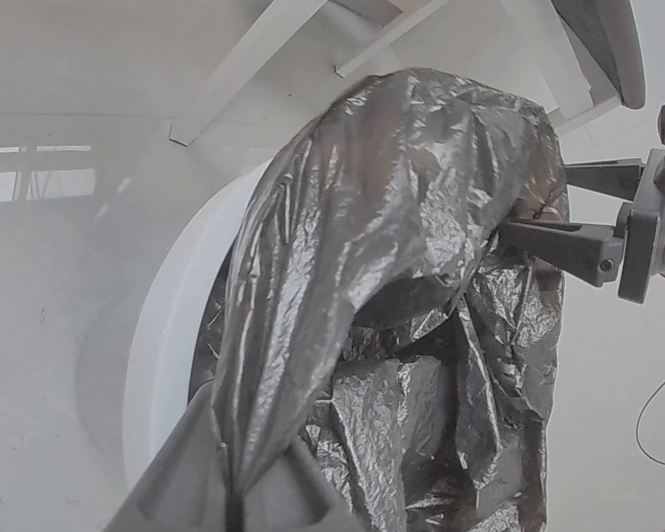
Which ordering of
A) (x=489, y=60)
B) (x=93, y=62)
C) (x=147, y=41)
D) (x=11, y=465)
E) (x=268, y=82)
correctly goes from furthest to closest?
(x=489, y=60)
(x=268, y=82)
(x=147, y=41)
(x=93, y=62)
(x=11, y=465)

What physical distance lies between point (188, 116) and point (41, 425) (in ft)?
1.122

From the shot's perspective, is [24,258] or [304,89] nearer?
[24,258]

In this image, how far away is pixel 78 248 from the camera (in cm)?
27.6

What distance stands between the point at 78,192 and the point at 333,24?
803 mm

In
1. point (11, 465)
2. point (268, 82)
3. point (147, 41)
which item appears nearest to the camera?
point (11, 465)

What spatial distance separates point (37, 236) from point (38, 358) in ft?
0.359

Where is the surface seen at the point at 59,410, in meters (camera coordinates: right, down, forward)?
(-0.217, 0.134, 0.239)

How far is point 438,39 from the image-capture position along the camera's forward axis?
98.9 centimetres

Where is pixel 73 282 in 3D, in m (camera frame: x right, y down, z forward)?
(-0.227, 0.023, 0.268)

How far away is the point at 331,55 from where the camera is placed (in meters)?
0.736

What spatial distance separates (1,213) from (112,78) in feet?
0.700

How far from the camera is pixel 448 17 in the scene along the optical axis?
0.950 m

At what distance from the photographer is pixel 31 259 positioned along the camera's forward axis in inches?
9.46

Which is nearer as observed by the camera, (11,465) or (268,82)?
(11,465)

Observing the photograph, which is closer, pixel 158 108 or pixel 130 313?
pixel 130 313

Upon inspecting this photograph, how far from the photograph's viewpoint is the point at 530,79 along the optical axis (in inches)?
34.91

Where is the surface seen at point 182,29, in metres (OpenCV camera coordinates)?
(-0.208, -0.351, 0.426)

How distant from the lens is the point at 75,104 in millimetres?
288

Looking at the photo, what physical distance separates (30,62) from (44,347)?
30.3cm

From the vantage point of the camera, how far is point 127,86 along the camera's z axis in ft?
1.121

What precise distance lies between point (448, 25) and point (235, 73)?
3.179ft

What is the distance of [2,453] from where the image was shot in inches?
7.65
